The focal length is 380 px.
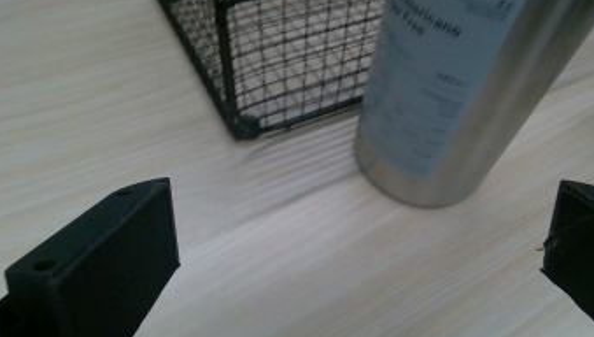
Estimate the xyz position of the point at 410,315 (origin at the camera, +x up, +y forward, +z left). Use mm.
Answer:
(-75, 189, -58)

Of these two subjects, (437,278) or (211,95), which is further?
(211,95)

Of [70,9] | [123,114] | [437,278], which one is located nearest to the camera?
[437,278]

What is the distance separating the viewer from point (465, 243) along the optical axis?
21.3cm

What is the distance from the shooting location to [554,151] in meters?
0.257

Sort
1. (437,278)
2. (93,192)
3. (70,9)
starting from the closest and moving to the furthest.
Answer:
(437,278)
(93,192)
(70,9)

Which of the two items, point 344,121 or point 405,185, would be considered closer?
point 405,185

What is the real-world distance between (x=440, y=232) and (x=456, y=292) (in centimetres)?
3.6

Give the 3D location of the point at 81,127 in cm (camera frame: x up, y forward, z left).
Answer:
(2.7, 26.2, 14.2)

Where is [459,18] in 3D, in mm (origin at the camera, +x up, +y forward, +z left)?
(60, 148, -66)

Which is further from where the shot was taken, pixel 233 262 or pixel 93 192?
pixel 93 192

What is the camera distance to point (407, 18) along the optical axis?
0.165 metres

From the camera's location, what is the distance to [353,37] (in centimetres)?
32.7

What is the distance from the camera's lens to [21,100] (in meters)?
0.274

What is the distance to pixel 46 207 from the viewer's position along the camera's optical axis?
0.225 m

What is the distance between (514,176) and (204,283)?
0.204 metres

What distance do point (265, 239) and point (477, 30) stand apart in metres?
0.147

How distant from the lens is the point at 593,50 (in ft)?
1.092

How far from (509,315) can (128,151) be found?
24.2 cm

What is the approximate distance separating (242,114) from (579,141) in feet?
0.803

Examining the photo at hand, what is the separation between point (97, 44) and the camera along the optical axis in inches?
12.36

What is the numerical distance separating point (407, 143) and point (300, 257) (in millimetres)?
85

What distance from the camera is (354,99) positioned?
0.901ft
